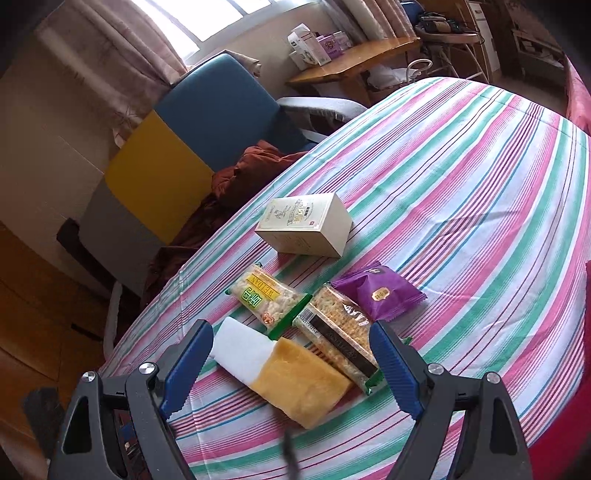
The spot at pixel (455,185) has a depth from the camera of 7.8 inches.
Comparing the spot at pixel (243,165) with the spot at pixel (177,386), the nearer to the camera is the spot at pixel (177,386).
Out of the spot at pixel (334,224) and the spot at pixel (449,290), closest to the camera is the spot at pixel (449,290).
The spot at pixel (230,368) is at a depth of 8.8 inches.
